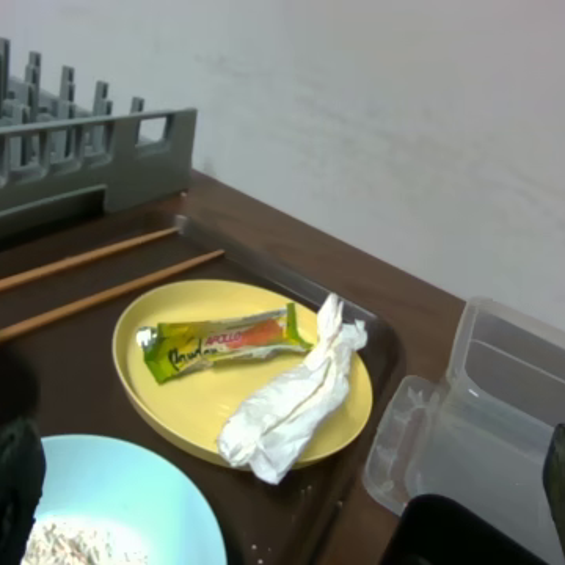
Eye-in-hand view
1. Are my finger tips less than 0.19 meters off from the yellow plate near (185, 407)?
No.
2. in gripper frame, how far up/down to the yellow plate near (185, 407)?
Down: 0.140 meters.
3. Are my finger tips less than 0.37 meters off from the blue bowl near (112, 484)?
Yes.
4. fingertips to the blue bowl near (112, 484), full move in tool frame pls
Left: 0.084 meters / down: 0.118 meters / forward: 0.107 meters.
